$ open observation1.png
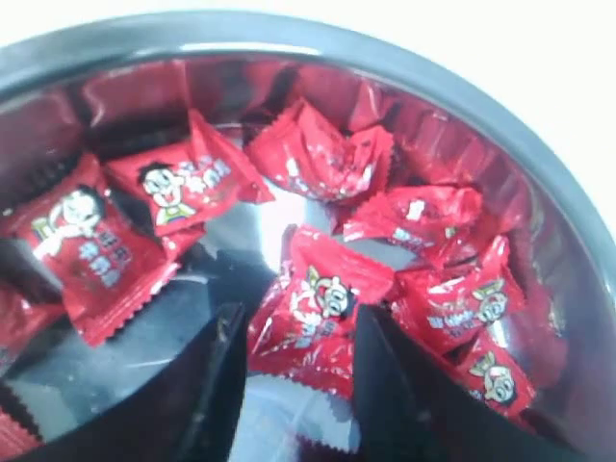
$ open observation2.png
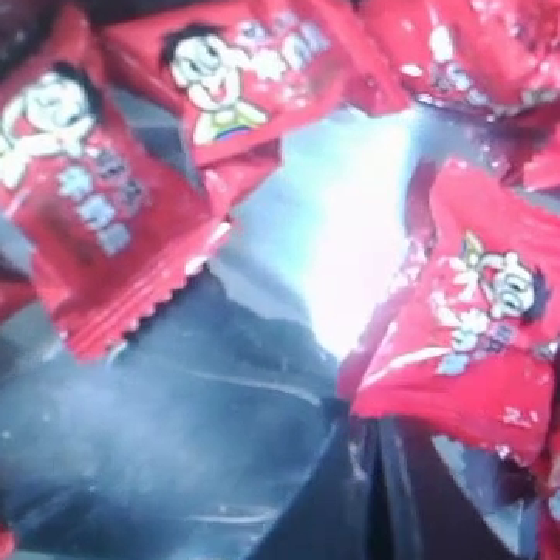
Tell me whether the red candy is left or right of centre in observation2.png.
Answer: left
